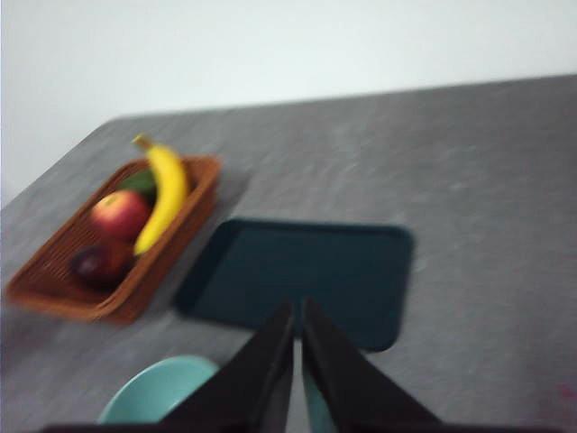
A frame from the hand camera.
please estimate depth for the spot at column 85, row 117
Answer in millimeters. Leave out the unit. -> 1050
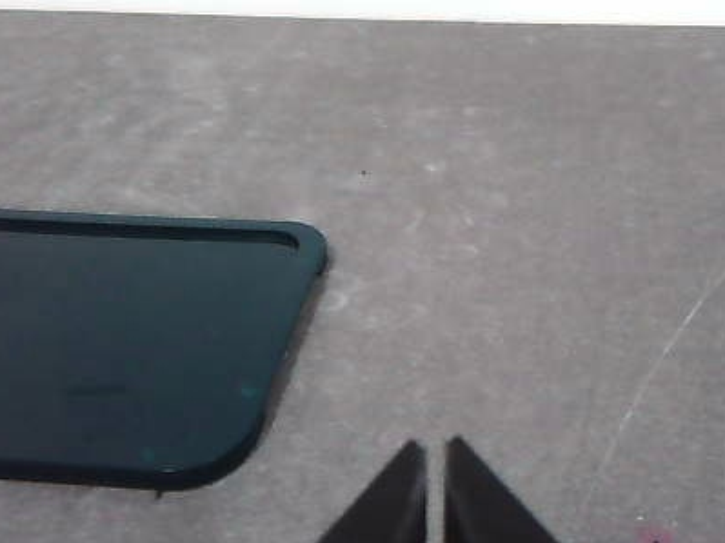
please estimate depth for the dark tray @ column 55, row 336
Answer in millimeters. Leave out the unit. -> 343
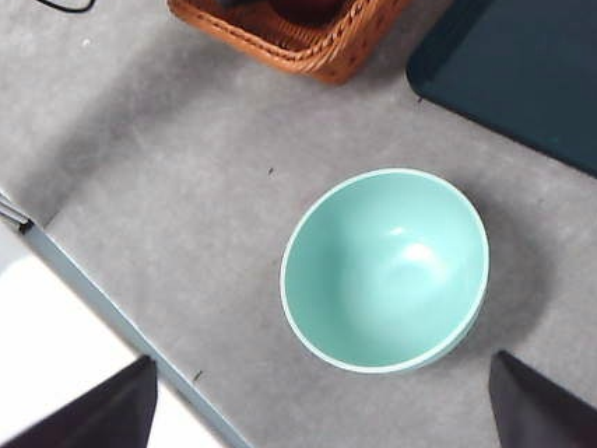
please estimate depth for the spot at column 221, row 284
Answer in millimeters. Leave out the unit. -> 453
